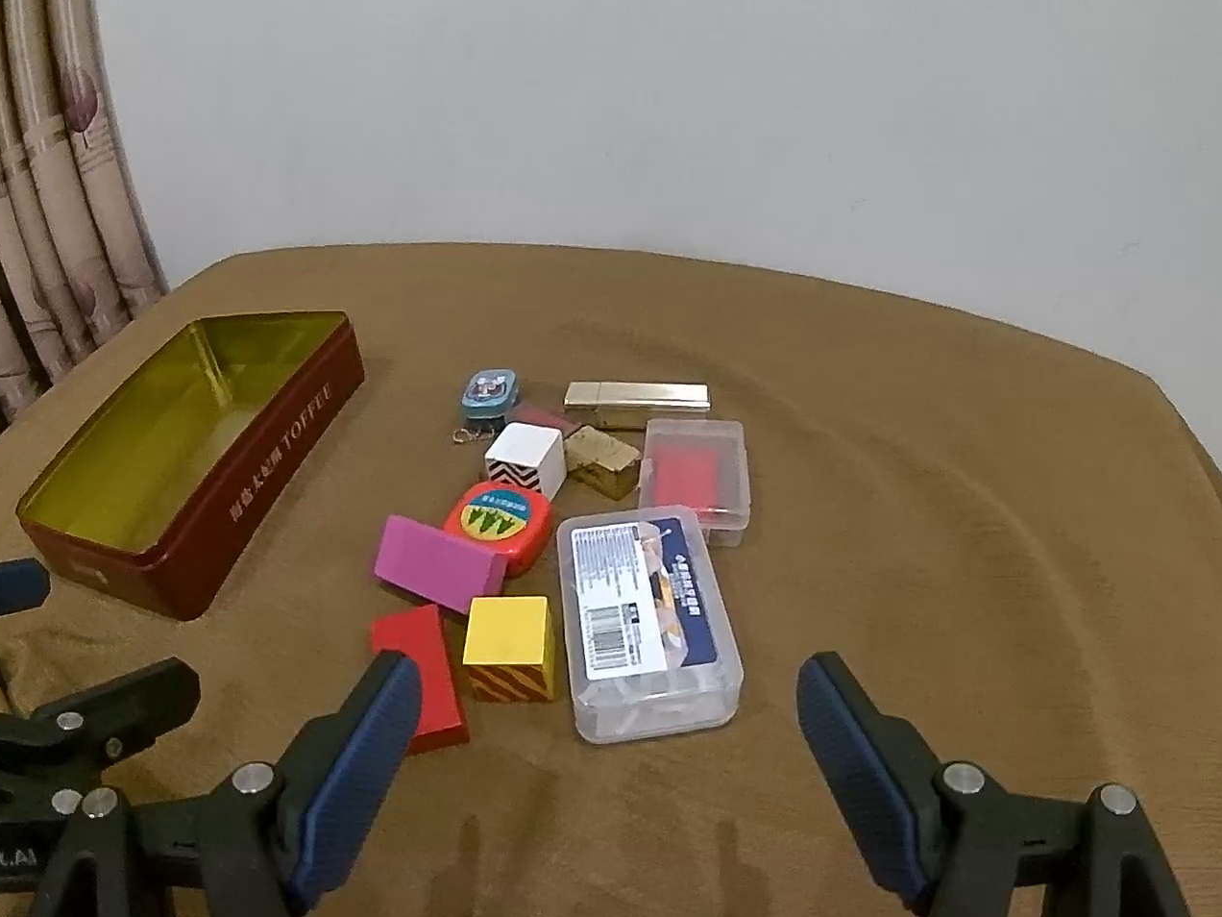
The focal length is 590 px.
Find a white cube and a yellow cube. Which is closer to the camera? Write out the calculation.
White cube: at (523, 456), depth ≈ 26.2 cm
Yellow cube: at (507, 659), depth ≈ 19.0 cm
Depths: 19.0 < 26.2
Answer: yellow cube
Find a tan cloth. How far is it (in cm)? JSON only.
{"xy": [988, 511], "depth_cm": 26.6}
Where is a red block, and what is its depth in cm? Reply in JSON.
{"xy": [411, 633], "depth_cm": 20.8}
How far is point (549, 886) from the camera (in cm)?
15.8
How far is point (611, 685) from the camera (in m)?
0.182
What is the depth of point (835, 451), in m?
0.310
